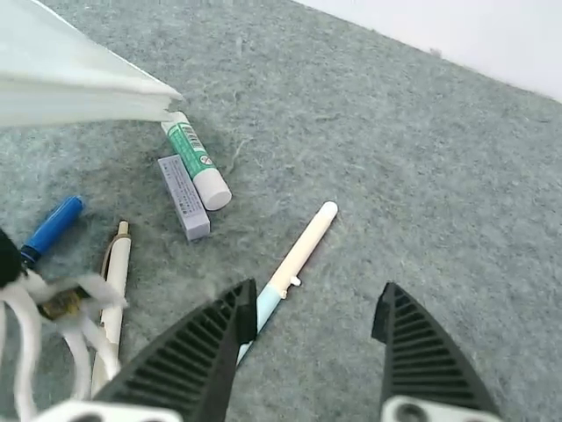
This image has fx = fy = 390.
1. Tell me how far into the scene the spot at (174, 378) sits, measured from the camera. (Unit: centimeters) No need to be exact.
9 centimeters.
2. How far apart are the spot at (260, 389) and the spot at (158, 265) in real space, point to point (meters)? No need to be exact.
0.10 meters.
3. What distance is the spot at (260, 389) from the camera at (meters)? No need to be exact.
0.22 meters.
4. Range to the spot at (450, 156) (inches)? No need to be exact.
13 inches.
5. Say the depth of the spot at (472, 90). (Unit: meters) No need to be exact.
0.37 meters.
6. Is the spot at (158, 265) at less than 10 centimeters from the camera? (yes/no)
No.
